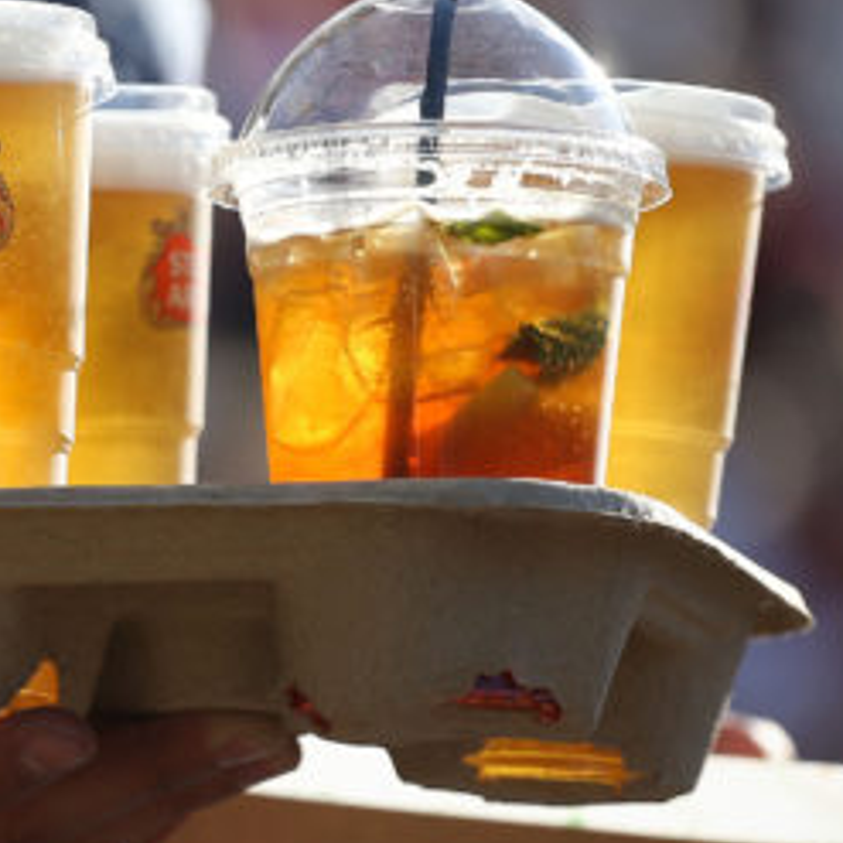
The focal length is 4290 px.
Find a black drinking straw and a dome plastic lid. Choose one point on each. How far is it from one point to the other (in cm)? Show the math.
Black drinking straw: at (428, 107), depth ≈ 95.3 cm
Dome plastic lid: at (479, 97), depth ≈ 96.4 cm
Difference in the image plane ≈ 1.3 cm
Depth difference = 96.4 − 95.3 = 1.1 cm
Straight-line distance = √(difference in the image plane² + depth difference²) = √(1.3² + 1.1²) = 1.7 cm
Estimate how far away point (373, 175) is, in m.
0.944
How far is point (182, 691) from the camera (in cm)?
93.1
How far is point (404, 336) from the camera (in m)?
0.925
